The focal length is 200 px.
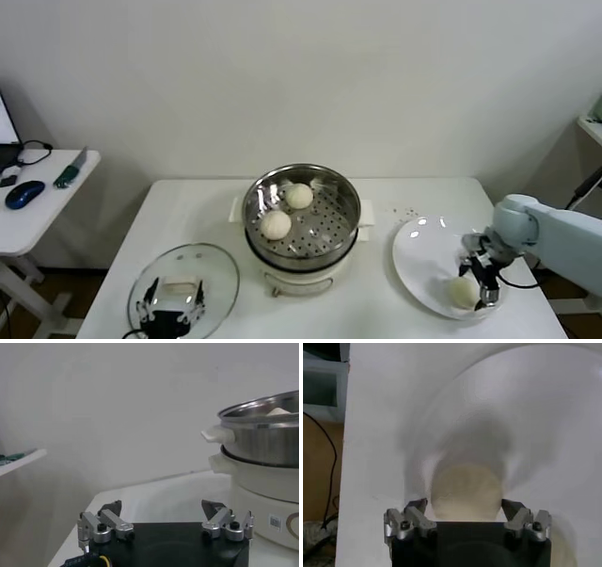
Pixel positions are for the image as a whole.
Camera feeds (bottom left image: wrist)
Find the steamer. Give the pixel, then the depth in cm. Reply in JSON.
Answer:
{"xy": [296, 435], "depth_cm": 24.9}

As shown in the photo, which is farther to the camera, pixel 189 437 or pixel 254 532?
pixel 189 437

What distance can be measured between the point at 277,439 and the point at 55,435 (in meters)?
0.68

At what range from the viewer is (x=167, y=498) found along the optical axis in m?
0.57

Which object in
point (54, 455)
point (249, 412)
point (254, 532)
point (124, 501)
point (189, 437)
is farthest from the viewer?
point (54, 455)

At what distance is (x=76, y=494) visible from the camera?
766 mm

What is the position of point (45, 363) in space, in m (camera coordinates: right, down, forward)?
(-0.338, -0.296, 0.653)

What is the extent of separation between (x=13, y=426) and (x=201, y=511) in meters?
0.70

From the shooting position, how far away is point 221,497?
20.06 inches

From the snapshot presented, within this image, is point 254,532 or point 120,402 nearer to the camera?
point 254,532

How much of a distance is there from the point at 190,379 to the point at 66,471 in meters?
0.54

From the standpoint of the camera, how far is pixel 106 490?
75.3 centimetres

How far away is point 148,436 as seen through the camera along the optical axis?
27.07 inches

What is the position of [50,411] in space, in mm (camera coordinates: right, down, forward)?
(-341, -150, 692)

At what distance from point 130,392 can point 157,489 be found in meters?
0.33

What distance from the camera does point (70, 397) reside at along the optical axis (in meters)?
0.67

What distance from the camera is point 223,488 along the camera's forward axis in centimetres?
55.3

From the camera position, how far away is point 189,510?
490 mm
